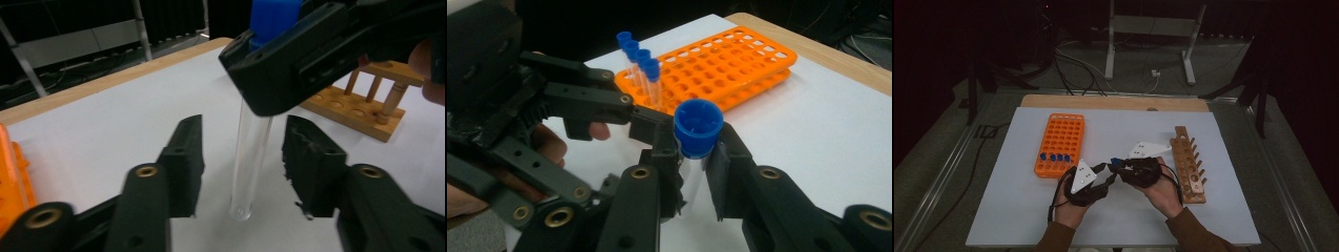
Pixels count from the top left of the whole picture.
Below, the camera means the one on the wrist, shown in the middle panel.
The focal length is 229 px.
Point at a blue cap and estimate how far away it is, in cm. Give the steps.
Position in the image: (697, 126)
Edges: (698, 99), (698, 158)
Span in pixels = 158 - 99 = 59 px
Real span ≈ 2.3 cm
Depth = focal length · real span / span in pixels = 229 · 2.3 / 59 = 8.9 cm
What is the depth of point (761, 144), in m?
0.284
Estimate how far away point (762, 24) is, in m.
0.528
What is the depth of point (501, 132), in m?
0.115
